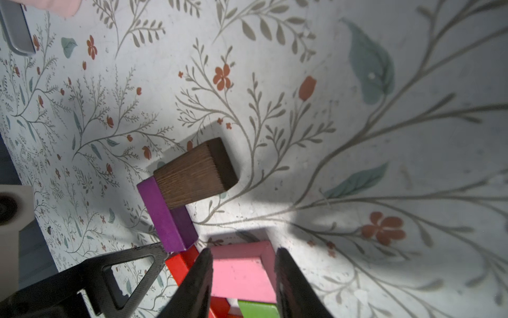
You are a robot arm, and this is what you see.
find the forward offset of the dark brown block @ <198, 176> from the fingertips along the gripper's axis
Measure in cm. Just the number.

2.6

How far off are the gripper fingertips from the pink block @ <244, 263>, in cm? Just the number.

0.9

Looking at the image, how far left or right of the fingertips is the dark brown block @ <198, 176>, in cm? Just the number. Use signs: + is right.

-2.9

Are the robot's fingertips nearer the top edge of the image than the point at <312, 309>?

yes

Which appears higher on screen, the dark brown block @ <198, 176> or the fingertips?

the dark brown block @ <198, 176>

